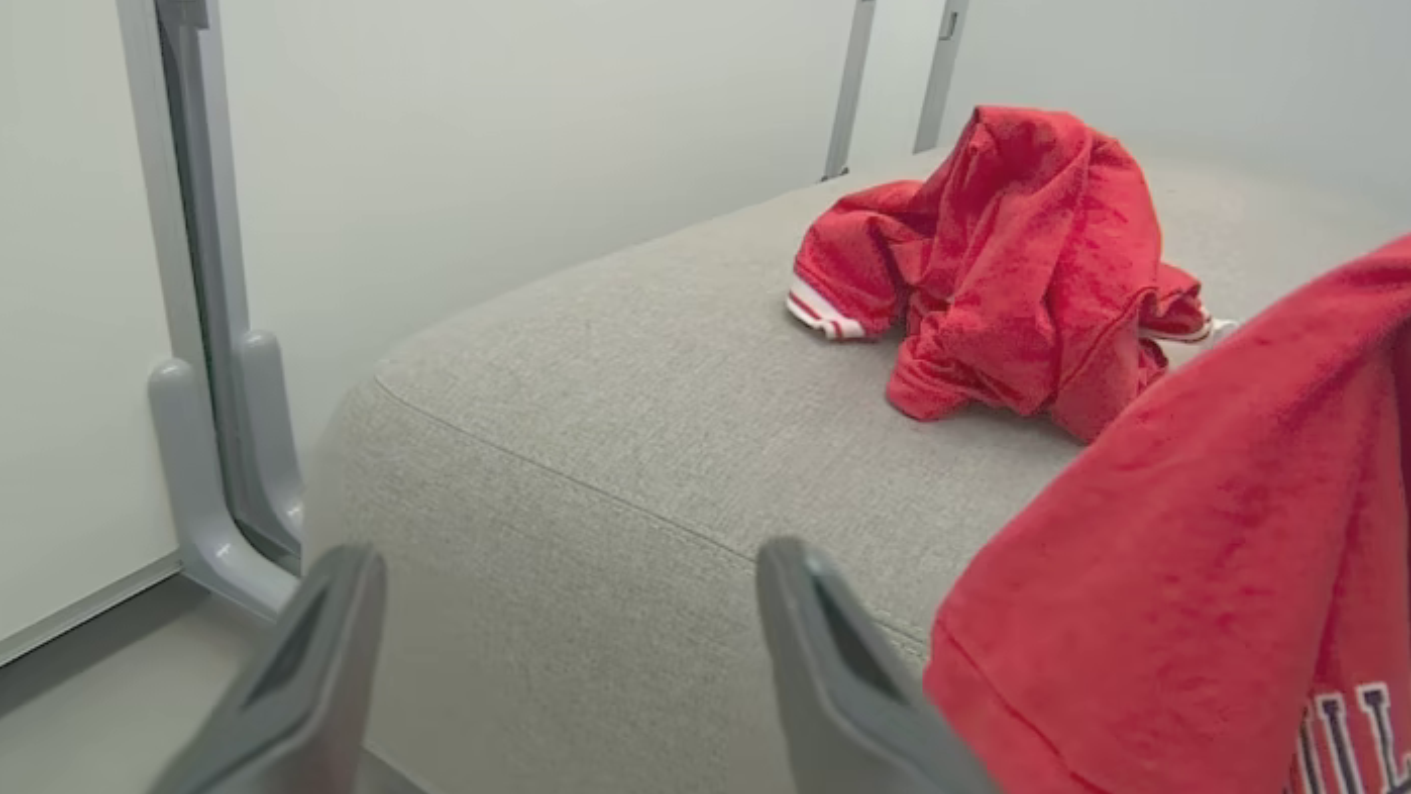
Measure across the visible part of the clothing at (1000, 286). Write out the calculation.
Real size ≈ 14.3 cm
Edges: (886, 392), (1135, 162)
Size in pixels = √((1135 − 886)² + (392 − 162)²) = 339 px
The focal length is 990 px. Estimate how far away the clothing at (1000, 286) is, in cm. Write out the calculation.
Distance from the camera = focal length × real size ÷ size in pixels = 990 × 14.3 ÷ 339 = 41.8 cm
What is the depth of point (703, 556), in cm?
40.6
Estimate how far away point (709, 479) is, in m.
0.42
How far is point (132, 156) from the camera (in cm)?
66.3
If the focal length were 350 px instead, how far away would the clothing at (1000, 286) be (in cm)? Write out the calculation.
Distance from the camera = focal length × real size ÷ size in pixels = 350 × 14.3 ÷ 339 = 14.8 cm
